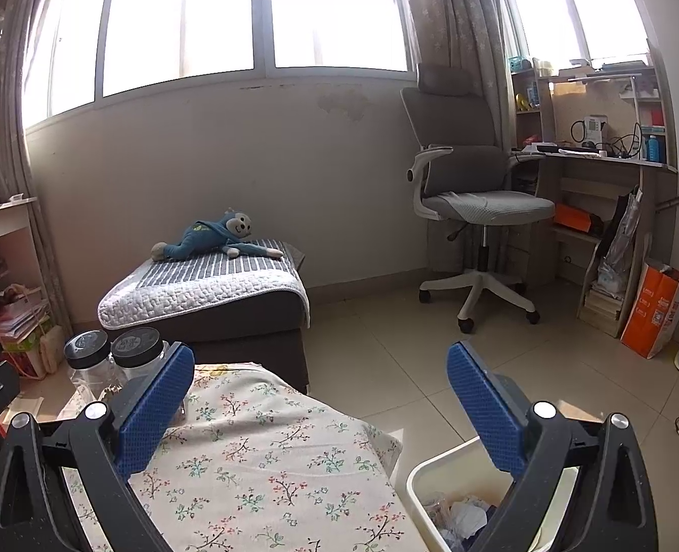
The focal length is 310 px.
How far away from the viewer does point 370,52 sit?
1.235 m

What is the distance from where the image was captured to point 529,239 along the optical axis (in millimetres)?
1341

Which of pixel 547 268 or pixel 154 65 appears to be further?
pixel 547 268

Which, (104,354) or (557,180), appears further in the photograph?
(557,180)

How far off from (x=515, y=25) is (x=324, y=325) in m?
2.224

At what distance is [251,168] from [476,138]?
104.2cm

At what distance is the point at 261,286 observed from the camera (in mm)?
731

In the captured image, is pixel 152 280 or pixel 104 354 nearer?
pixel 104 354

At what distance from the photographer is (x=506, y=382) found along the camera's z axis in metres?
0.080

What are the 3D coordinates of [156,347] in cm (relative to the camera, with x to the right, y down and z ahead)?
(-28.1, 11.4, 41.4)

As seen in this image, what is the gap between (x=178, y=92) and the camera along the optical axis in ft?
3.327

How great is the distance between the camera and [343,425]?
1.508ft

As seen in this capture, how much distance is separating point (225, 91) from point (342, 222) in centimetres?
79.0

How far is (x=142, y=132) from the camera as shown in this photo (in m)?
1.016

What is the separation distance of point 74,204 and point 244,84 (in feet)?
3.075

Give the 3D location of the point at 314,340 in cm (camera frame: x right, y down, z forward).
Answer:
(-9.4, 25.2, 119.7)

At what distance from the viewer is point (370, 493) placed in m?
0.331

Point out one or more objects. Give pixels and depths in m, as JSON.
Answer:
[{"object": "bin", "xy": [428, 490], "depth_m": 0.358}]
